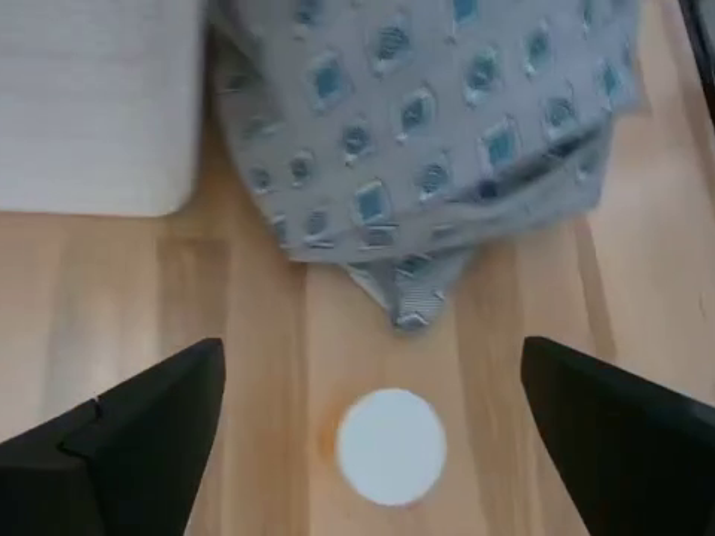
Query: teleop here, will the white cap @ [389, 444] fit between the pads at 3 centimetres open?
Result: Nope
